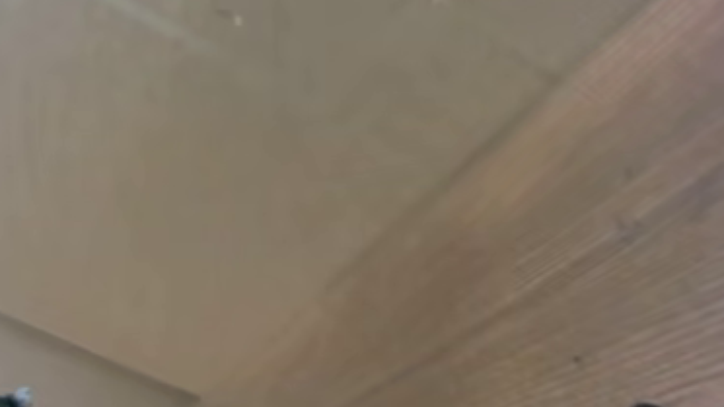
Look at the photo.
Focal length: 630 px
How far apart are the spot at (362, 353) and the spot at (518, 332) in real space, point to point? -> ~203mm
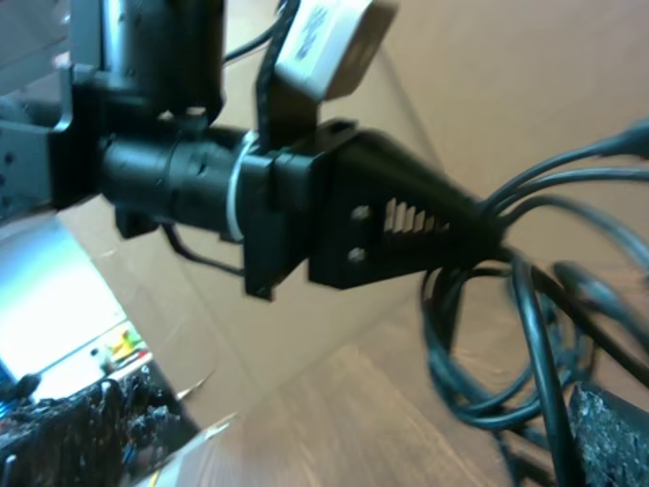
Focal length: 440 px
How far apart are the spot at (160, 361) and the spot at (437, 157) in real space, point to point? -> ~765mm
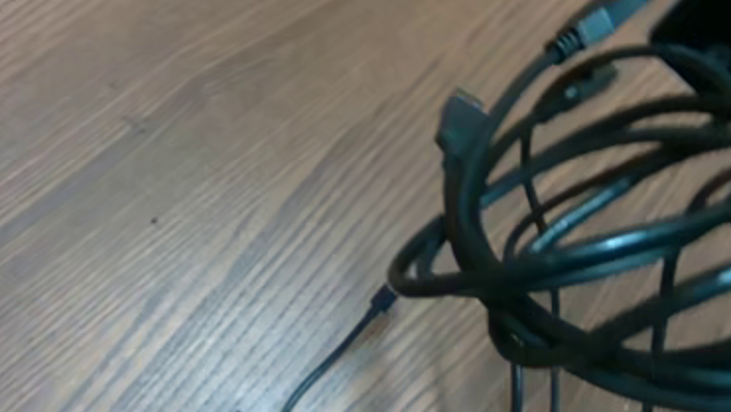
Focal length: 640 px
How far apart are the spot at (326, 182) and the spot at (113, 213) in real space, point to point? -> ~135mm
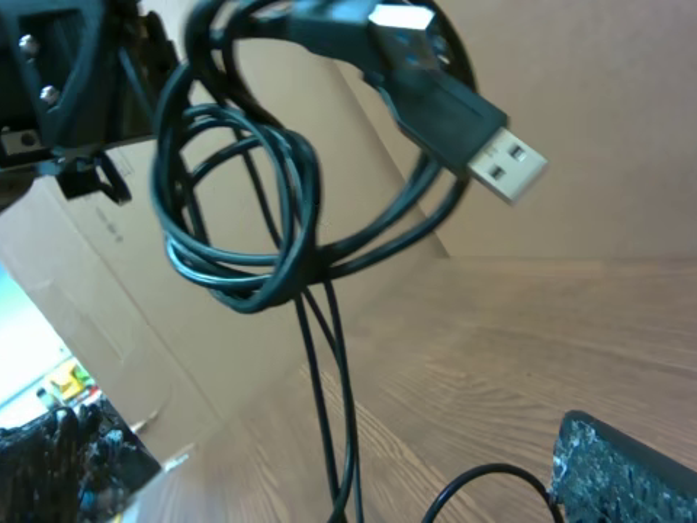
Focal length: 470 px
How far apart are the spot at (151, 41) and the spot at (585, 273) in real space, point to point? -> ~616mm
